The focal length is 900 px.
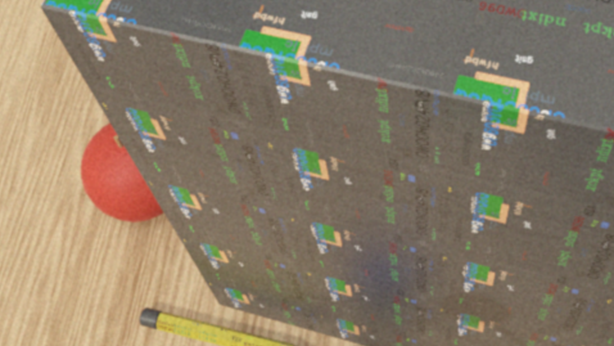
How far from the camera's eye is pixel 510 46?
245 mm

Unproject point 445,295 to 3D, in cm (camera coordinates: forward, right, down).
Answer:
(38.3, 5.8, 5.1)

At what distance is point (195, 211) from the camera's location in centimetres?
38.8

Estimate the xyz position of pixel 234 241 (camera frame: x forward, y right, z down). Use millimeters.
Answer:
(407, -32, 30)

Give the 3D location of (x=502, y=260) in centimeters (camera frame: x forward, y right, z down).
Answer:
(32.9, 7.1, 3.2)

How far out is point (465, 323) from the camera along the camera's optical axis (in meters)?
0.407

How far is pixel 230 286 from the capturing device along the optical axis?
475mm

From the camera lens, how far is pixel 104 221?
0.549 metres

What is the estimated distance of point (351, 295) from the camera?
0.424 metres

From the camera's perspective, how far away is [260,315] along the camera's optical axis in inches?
20.06

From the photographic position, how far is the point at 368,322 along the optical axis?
454 mm

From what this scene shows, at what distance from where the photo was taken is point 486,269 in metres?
0.342
